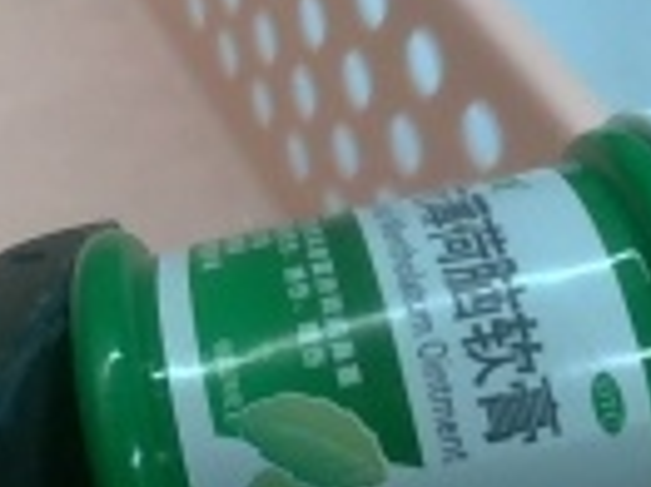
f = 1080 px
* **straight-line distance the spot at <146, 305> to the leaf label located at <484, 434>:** 2.3 centimeters
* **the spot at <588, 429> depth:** 6.4 centimeters
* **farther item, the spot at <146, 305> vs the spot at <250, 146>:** the spot at <250, 146>
